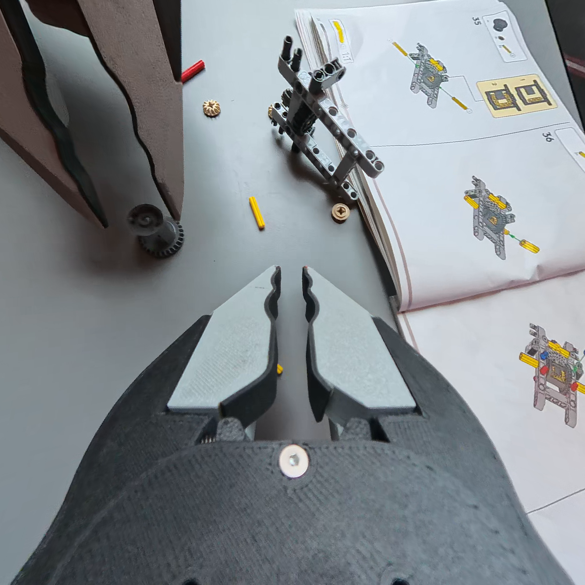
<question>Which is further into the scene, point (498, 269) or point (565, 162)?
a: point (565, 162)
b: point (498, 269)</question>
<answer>a: point (565, 162)</answer>
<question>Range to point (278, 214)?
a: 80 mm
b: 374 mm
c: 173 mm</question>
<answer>c: 173 mm</answer>
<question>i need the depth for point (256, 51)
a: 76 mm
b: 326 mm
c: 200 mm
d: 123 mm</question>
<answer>c: 200 mm</answer>
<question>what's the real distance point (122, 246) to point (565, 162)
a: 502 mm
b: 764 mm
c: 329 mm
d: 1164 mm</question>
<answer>c: 329 mm</answer>
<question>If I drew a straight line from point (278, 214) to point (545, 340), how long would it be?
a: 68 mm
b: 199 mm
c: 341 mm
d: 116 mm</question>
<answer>b: 199 mm</answer>
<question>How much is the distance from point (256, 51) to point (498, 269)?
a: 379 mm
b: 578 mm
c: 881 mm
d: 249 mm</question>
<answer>d: 249 mm</answer>
